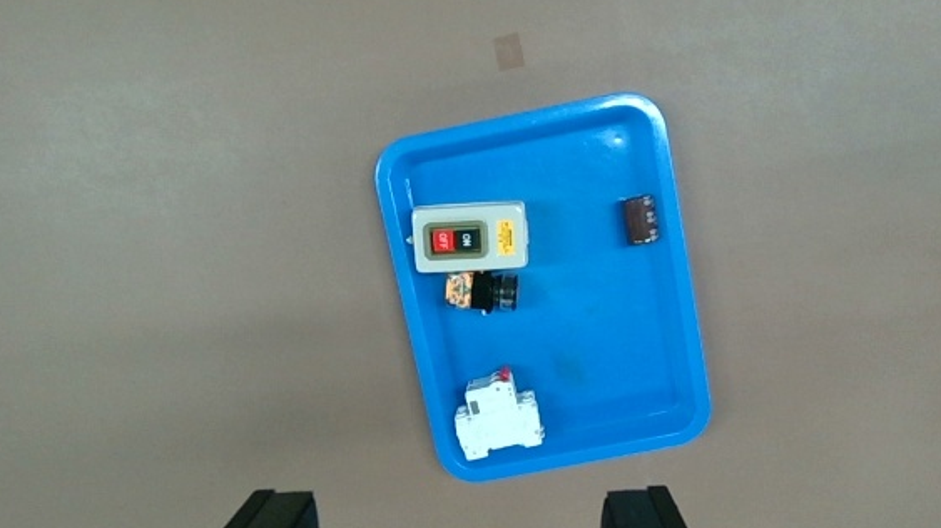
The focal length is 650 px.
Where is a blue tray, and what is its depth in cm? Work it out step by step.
Location: (602, 338)
Opposite edges: (512, 116), (582, 462)
Size in the image = √((582 − 512)² + (462 − 116)²) = 353 px
Actual size ≈ 32.8 cm
Depth = focal length × actual size / size in the image = 650 × 32.8 / 353 = 60.4 cm
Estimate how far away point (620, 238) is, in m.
0.611
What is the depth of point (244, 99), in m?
0.599
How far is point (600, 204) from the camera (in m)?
0.606
